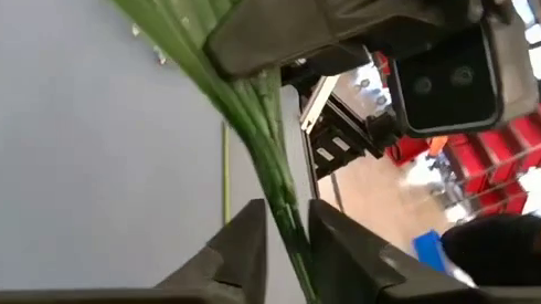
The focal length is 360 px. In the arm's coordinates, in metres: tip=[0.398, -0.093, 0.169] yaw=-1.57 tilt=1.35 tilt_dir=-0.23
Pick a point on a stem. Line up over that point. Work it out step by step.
Stem: at (278, 206)
Spot straight below the gripper: below the image
Gap right in the image ≈ -0.008 m
Gap up in the image ≈ -0.003 m
Image right, in the arm's axes = (cos(yaw), sin(yaw)) = (cos(-1.57), sin(-1.57)) = (0.001, -1.000)
Image up, in the arm's axes = (-sin(yaw), cos(yaw)) = (1.000, 0.001)
Move = gap right * image right + gap up * image up = -0.008 * (0.001, -1.000) + (-0.003) * (1.000, 0.001) = (-0.003, 0.008) m
New position = tip + move = (0.398, -0.093) + (-0.003, 0.008) = (0.395, -0.085) m
Length of the move = sqrt((-0.003)^2 + 0.008^2) = 0.009 m
Lined up before moving (within 0.02 m)? 0.009 < 0.02, so yes
